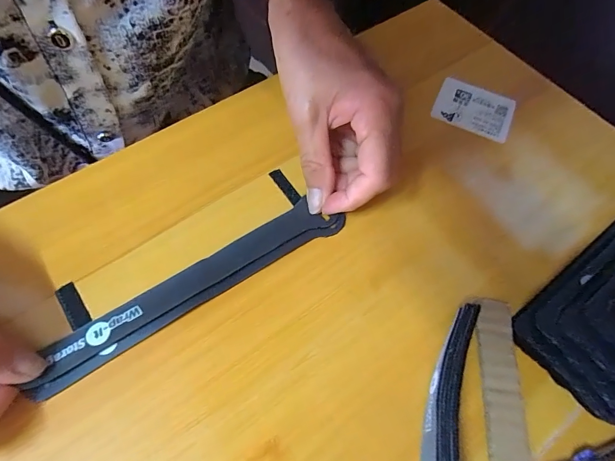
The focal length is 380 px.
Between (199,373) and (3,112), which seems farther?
(3,112)

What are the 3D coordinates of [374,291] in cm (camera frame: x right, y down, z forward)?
(4.0, 3.6, 22.6)

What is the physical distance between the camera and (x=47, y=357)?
19.6 centimetres

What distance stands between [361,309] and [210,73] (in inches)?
9.50

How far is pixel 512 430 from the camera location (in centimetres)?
19.5

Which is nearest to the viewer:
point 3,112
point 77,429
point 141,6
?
point 77,429

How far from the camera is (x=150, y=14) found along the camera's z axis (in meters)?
0.216

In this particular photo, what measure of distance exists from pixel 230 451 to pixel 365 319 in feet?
0.320

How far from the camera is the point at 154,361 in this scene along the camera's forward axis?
202 millimetres

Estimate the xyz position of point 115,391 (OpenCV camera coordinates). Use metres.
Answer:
(-0.100, 0.084, 0.194)

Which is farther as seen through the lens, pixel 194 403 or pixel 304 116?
pixel 304 116

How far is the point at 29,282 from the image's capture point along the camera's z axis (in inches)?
8.49

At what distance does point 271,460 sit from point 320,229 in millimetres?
131

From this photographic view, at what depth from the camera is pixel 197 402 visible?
196 mm

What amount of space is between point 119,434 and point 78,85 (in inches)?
7.95

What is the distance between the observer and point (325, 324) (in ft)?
0.704

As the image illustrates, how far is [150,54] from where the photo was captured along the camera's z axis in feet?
0.766

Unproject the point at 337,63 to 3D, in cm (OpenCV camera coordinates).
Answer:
(1.7, -9.2, 20.7)

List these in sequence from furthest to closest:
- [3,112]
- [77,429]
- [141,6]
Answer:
[3,112], [141,6], [77,429]

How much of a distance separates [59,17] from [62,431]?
213 millimetres

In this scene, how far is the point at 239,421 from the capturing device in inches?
7.64

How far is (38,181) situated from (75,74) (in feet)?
0.350

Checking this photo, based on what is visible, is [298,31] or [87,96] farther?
[87,96]
